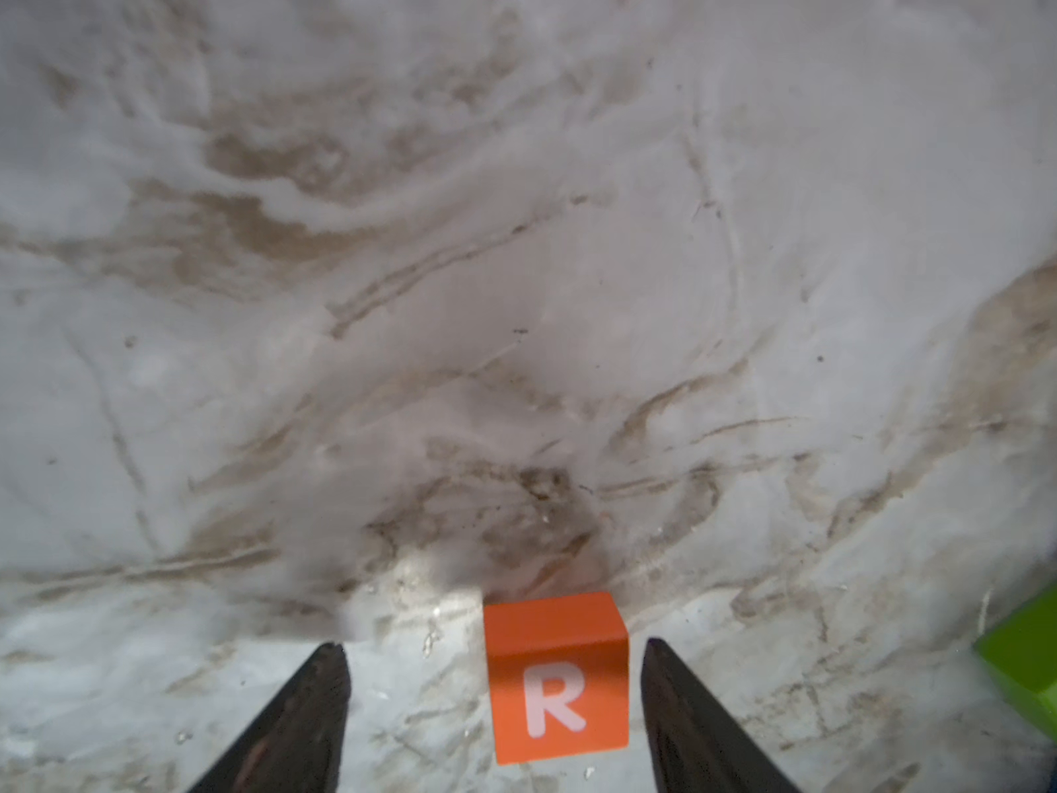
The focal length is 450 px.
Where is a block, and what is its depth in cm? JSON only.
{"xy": [558, 640], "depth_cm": 9.2}
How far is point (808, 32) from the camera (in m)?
0.08
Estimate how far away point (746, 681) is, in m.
0.11
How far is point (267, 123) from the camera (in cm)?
7.5
